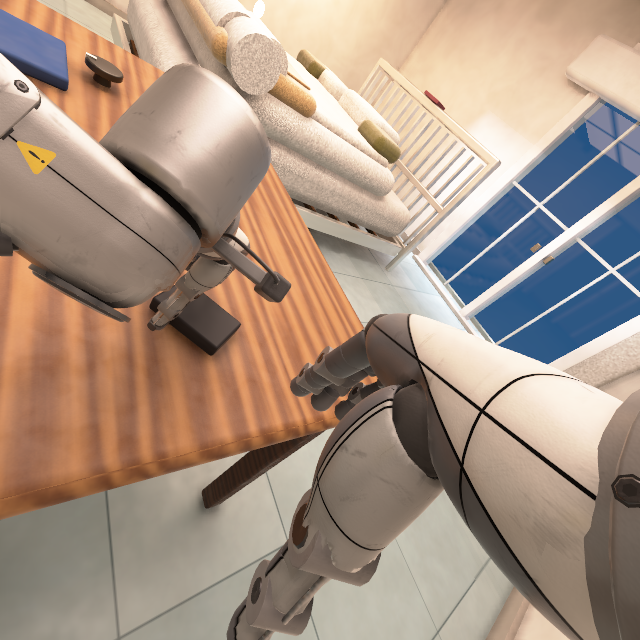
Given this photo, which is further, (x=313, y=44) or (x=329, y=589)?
(x=313, y=44)

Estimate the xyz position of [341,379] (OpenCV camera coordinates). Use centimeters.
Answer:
(1.2, 3.3, 17.9)

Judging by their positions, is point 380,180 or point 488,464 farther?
point 380,180

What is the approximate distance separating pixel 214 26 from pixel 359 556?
79.94 inches

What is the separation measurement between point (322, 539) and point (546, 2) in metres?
5.352

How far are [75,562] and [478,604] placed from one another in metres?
1.577

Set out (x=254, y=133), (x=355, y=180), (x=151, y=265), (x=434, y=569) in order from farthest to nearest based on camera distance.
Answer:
(x=355, y=180), (x=434, y=569), (x=254, y=133), (x=151, y=265)

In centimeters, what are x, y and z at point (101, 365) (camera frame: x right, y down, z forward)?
(-22.3, 4.6, 32.6)

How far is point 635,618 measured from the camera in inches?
1.45

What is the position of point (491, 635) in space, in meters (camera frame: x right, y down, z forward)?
(0.708, 1.303, 1.320)

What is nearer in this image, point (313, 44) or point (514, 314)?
point (514, 314)

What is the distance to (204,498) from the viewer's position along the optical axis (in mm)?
1000

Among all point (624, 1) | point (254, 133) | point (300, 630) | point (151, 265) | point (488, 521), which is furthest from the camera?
point (624, 1)

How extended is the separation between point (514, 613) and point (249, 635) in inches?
75.99

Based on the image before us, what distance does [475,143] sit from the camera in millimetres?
2725

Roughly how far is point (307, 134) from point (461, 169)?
1646 mm

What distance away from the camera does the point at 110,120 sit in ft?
1.989

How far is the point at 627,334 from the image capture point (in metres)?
2.782

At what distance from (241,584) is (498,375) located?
118.9 cm

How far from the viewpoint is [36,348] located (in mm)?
301

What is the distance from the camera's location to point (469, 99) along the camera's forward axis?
3.938 m

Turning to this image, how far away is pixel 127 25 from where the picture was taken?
247.3 cm

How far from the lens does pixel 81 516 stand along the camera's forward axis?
82.6 centimetres
